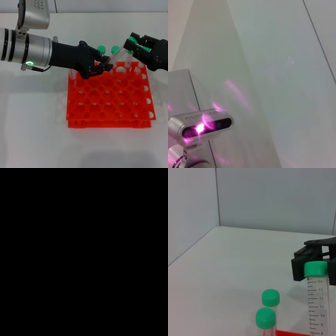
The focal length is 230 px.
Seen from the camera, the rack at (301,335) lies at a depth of 30.3 cm.
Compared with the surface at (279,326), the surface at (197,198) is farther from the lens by 27.6 cm.
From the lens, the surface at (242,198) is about 78.7 cm away.
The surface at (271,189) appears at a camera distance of 75.4 cm.
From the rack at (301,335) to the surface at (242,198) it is 57.2 cm.
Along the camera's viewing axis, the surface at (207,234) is 75.4 cm out.
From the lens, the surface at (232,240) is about 71.3 cm away.
